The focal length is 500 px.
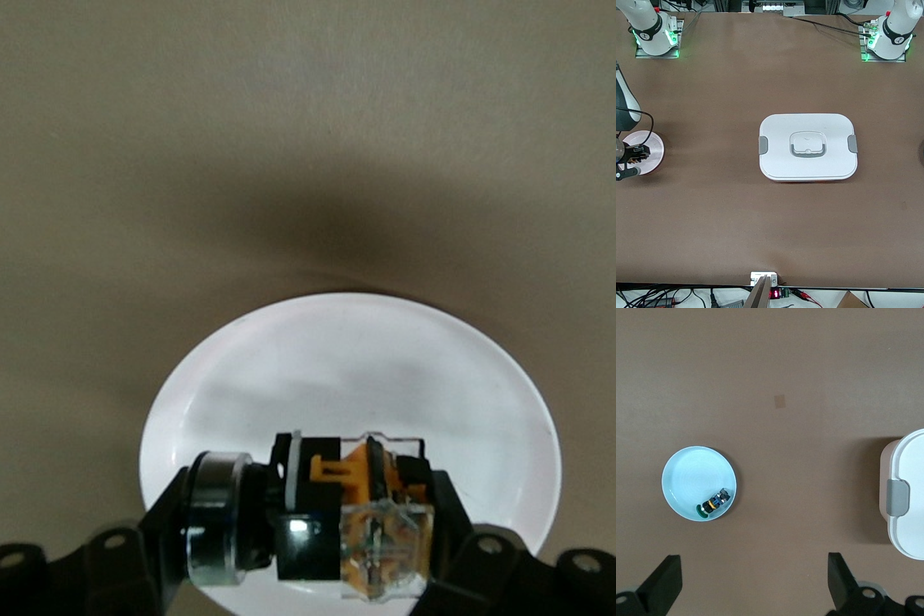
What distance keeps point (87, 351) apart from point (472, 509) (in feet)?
0.643

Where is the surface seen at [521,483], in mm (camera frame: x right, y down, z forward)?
(99, 81, 221)

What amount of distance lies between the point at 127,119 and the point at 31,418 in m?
0.149

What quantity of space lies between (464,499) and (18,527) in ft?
0.754

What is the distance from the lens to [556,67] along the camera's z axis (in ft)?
0.572

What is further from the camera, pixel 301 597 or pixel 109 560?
pixel 301 597

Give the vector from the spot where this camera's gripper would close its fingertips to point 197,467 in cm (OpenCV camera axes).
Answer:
(-3.3, -1.7, -2.8)

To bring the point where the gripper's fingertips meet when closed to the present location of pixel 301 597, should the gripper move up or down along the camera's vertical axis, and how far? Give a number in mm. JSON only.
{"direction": "down", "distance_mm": 90}

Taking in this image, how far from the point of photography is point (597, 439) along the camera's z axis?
220 millimetres

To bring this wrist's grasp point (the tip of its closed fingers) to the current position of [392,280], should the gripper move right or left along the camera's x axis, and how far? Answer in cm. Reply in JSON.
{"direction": "right", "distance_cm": 3.2}

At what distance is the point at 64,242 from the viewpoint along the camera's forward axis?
0.713ft

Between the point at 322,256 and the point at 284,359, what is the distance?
4.8 cm

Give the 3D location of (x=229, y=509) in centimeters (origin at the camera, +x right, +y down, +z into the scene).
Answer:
(-1.9, 5.0, 12.5)

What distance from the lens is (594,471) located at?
22.5 centimetres

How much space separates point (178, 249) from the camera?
0.213m

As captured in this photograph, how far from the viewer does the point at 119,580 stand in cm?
10.2

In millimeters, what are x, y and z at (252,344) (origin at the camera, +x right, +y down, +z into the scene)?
(-24, 16, 218)

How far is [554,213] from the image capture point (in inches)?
7.51

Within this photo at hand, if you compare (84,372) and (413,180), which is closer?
(413,180)

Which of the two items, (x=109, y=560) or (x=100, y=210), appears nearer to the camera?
(x=109, y=560)

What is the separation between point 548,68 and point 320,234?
10.6cm

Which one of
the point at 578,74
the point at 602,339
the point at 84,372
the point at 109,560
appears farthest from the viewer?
the point at 84,372

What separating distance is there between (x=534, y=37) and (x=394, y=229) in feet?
0.280

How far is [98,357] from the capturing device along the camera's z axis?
0.233 meters

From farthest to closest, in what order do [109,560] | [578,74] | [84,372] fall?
[84,372] > [578,74] > [109,560]

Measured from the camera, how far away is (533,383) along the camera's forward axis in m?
0.214

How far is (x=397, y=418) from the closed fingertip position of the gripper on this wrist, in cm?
7.3
